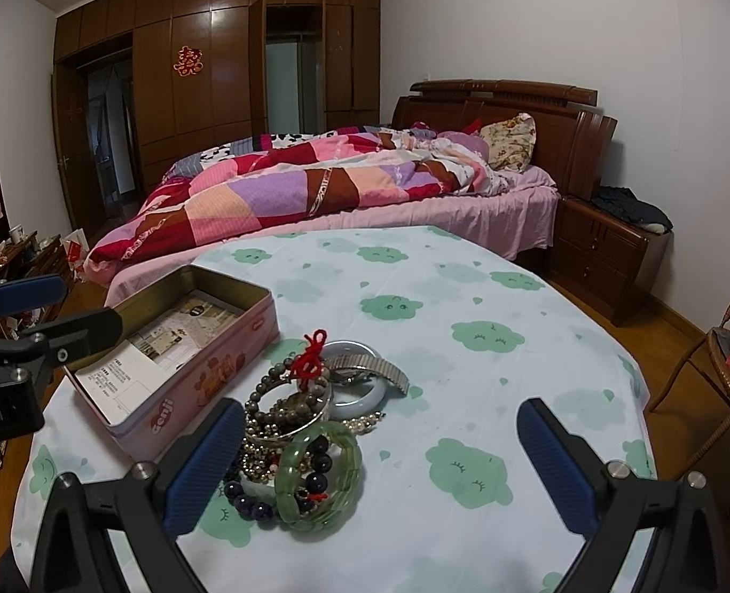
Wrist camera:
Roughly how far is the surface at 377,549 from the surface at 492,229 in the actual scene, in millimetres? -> 1303 mm.
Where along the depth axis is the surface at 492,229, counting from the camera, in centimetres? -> 126.4 cm.
